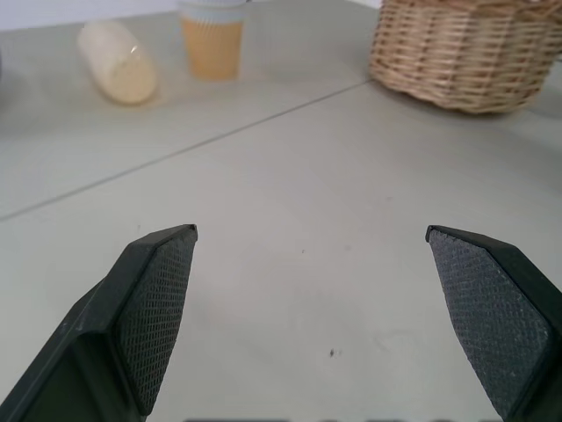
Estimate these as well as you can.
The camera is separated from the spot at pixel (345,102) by 366 mm.
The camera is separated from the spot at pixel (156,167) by 260 mm.
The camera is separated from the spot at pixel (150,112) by 328 mm.
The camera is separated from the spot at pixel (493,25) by 313 mm.
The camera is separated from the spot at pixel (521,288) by 64 mm.
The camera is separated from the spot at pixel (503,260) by 71 mm.
